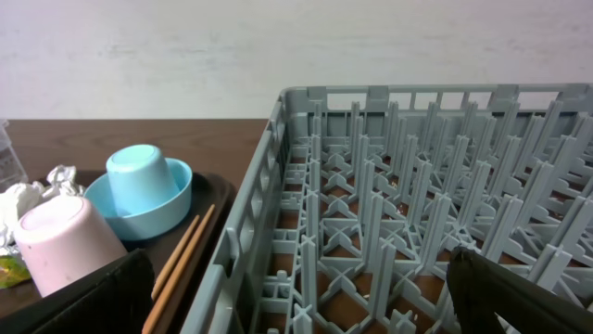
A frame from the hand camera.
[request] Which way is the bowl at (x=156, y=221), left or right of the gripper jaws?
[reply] left
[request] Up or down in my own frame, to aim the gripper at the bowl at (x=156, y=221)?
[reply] down
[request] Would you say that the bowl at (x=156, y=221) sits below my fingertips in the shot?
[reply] no
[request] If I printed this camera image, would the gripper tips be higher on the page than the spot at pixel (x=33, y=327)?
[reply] yes
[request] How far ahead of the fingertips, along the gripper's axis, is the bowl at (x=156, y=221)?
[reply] 0.202 m
